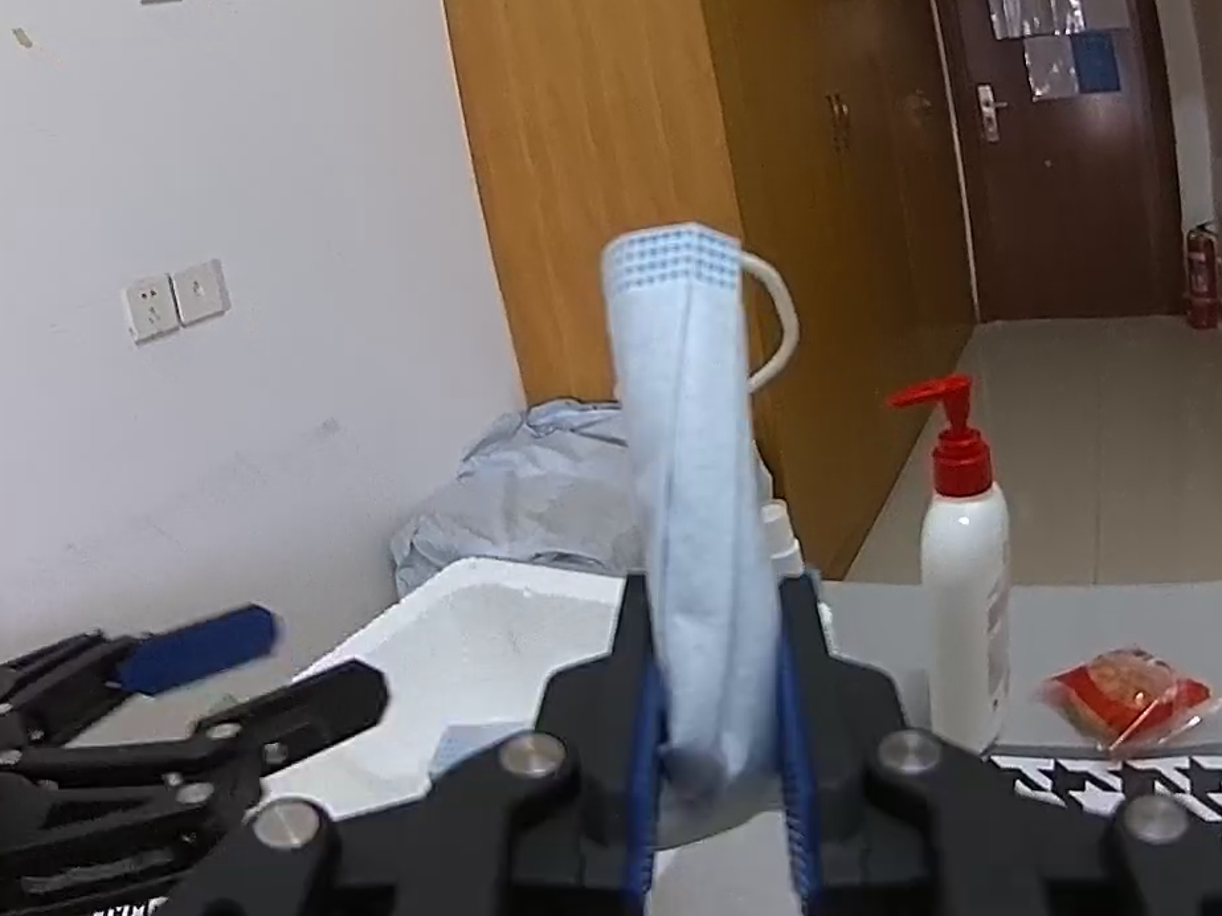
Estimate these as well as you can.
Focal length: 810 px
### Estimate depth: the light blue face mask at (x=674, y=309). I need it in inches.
I'd estimate 4.6in.

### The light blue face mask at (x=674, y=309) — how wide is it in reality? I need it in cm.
Close to 1.6cm.

